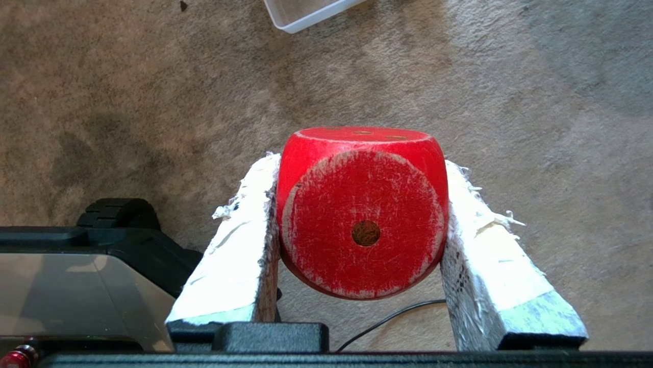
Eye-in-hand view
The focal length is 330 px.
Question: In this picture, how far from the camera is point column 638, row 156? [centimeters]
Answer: 56

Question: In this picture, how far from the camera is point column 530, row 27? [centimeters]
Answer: 52

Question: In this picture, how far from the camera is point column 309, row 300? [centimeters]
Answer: 61

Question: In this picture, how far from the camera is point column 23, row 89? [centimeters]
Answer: 54

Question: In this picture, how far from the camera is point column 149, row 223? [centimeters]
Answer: 54

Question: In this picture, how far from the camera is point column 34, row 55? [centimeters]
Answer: 53

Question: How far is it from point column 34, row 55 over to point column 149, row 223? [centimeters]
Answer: 33

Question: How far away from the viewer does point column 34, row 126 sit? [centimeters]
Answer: 55

